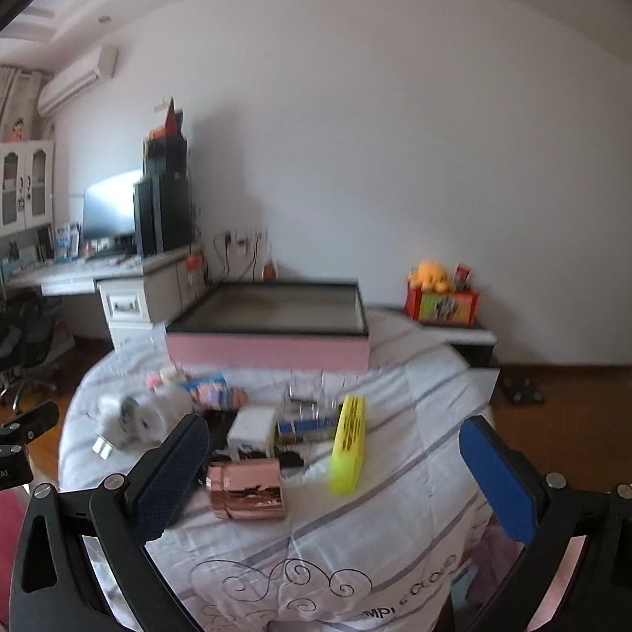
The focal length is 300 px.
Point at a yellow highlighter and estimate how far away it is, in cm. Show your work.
Position in the image: (350, 437)
Endpoints: (334, 442), (364, 446)
Size in pixels = √((364 − 334)² + (446 − 442)²) = 30 px
Actual size ≈ 2.6 cm
Depth = focal length × actual size ÷ size in pixels = 300 × 2.6 ÷ 30 = 26.0 cm
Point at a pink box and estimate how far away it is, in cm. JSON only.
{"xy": [206, 330], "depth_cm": 37.0}
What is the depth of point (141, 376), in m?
0.350
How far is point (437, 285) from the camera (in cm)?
128.4
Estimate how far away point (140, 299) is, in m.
1.038
